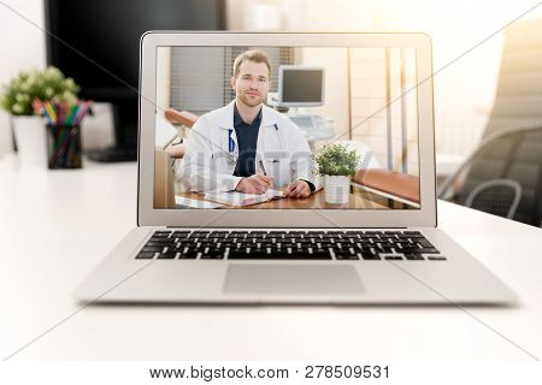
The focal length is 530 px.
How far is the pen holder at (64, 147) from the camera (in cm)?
154.6
